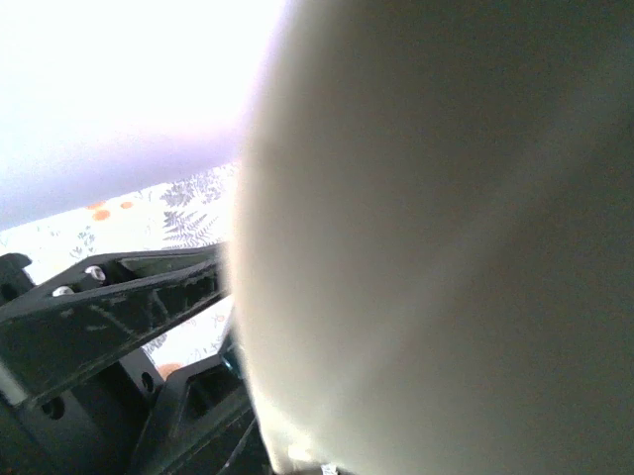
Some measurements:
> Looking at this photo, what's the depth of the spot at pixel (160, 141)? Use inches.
Maybe 27.6 inches.
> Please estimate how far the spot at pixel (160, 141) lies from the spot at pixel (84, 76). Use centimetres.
Estimated: 14.2 centimetres.
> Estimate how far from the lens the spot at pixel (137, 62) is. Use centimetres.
Depth: 61.3 centimetres.
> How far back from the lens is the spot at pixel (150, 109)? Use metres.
0.662 metres, roughly.
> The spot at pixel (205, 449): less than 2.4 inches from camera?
No.
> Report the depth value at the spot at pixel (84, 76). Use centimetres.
60.0 centimetres from the camera.
